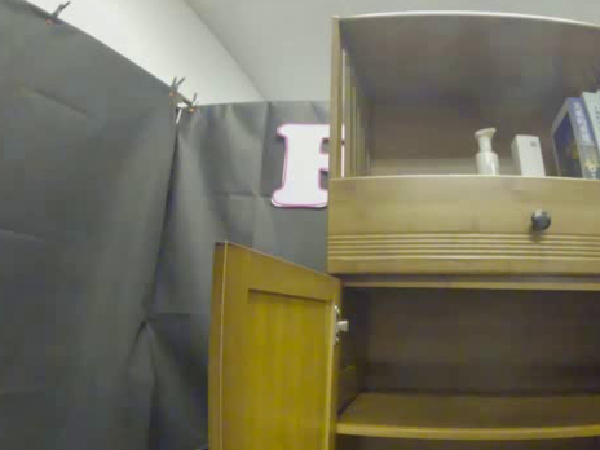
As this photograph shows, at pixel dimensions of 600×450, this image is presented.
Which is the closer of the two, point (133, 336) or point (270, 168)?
point (133, 336)

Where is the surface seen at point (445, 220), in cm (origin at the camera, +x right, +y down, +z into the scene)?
(21.5, -1.3, 58.8)

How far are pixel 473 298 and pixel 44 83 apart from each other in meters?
1.306

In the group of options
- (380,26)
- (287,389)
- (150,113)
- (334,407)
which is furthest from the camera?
(150,113)

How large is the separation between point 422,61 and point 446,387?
0.883 meters

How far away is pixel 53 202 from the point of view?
0.943 metres

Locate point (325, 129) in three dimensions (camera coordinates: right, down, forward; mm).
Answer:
(83, -372, 1382)

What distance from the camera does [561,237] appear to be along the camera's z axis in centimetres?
52.6

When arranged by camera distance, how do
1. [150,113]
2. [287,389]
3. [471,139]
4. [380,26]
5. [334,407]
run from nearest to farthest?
[287,389], [334,407], [380,26], [471,139], [150,113]

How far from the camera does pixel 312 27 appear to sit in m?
2.232

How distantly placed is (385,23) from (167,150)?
0.923m

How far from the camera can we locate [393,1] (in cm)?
196.3

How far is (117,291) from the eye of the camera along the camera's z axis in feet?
3.556

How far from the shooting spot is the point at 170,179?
1409 mm

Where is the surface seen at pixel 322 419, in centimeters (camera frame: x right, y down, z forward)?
(3.2, 32.0, 53.8)

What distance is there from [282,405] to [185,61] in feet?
6.696

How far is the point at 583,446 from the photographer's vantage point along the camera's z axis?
712mm

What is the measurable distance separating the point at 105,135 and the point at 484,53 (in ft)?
3.496

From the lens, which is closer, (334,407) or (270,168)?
(334,407)

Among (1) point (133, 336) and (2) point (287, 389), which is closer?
(2) point (287, 389)

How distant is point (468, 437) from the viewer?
48.4cm

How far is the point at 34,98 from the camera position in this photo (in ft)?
2.991

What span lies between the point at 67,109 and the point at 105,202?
1.123 feet
